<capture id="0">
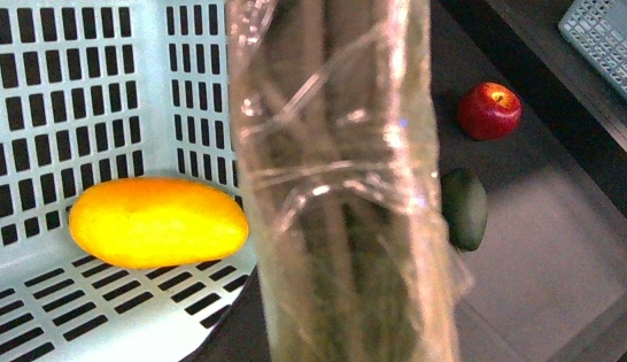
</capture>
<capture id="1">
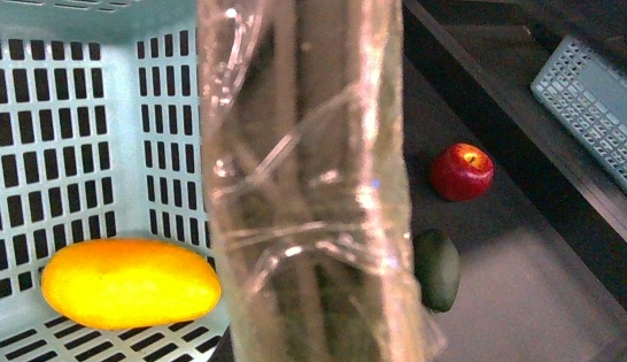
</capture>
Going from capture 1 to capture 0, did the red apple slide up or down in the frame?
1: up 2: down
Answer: 1: up
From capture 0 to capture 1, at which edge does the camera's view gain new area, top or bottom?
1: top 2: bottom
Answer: 1: top
